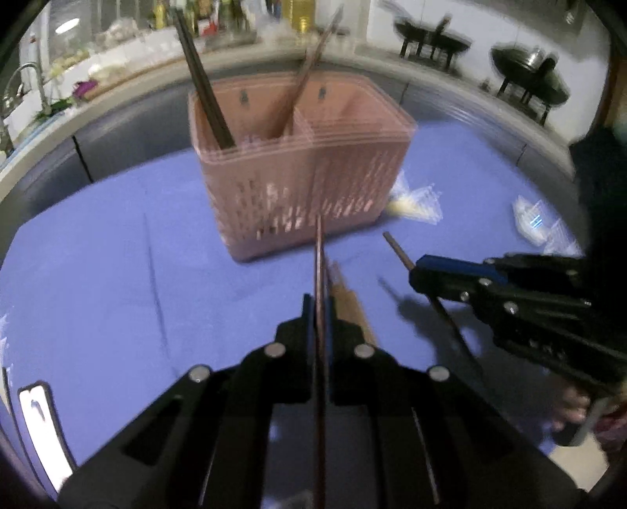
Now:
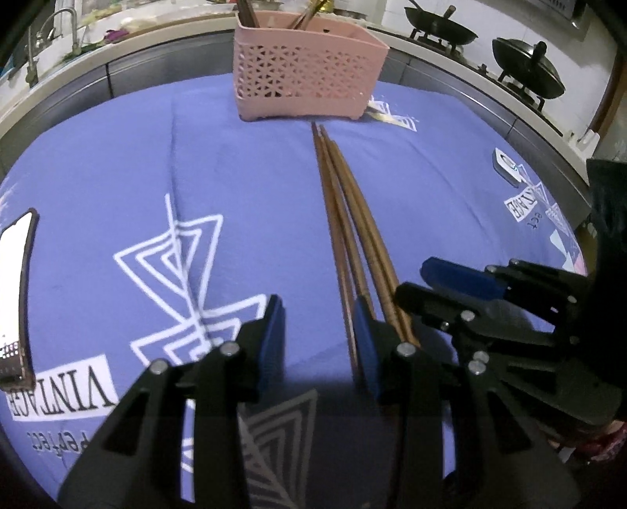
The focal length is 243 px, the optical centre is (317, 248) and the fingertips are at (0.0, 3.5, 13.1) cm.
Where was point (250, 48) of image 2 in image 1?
[226, 188]
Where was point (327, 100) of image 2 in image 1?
[335, 217]
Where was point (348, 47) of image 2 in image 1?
[360, 149]
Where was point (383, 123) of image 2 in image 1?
[403, 221]
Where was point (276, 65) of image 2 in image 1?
[264, 199]
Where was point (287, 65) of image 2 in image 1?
[279, 194]
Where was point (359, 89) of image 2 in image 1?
[376, 191]
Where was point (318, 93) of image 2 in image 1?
[323, 213]
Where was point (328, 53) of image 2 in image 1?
[332, 165]
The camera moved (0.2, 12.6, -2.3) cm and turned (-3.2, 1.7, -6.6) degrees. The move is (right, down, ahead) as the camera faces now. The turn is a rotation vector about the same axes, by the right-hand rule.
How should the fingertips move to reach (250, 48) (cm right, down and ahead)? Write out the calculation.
In image 1: (226, 188)
Lens distortion: too large to triangulate
Depth ≈ 15.4 cm
Right of the camera ≈ -5.9 cm
Down from the camera ≈ -17.8 cm
Offset = (right, down, depth) - fingertips = (-5.9, -17.8, 15.4) - (0.0, 3.5, 13.1) = (-5.9, -21.3, 2.3) cm
Would the fingertips close on that exact spot? no
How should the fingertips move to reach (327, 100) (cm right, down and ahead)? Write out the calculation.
In image 1: (335, 217)
Lens distortion: too large to triangulate
Depth ≈ 23.1 cm
Right of the camera ≈ 1.1 cm
Down from the camera ≈ -16.2 cm
Offset = (right, down, depth) - fingertips = (1.1, -16.2, 23.1) - (0.0, 3.5, 13.1) = (1.1, -19.7, 10.0) cm
Would the fingertips close on that exact spot? no
